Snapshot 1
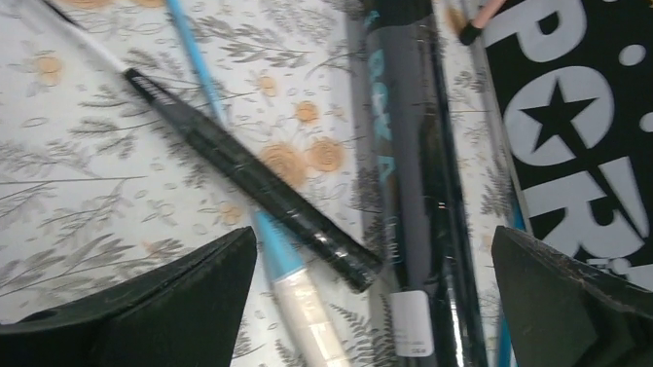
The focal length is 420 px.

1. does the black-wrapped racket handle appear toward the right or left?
Left
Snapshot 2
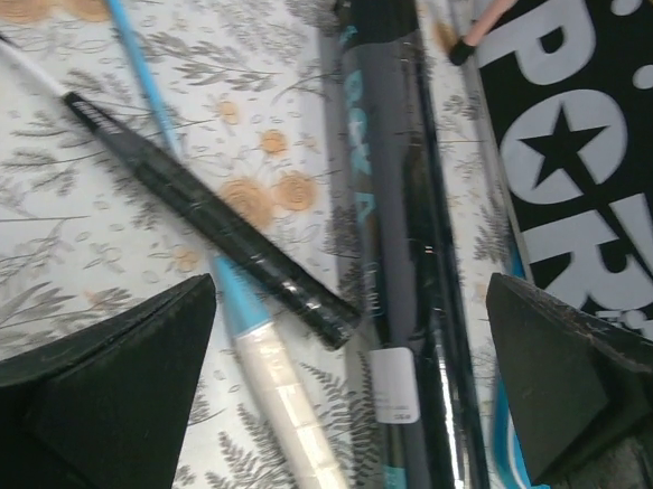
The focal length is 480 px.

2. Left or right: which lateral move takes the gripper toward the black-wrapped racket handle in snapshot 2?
Left
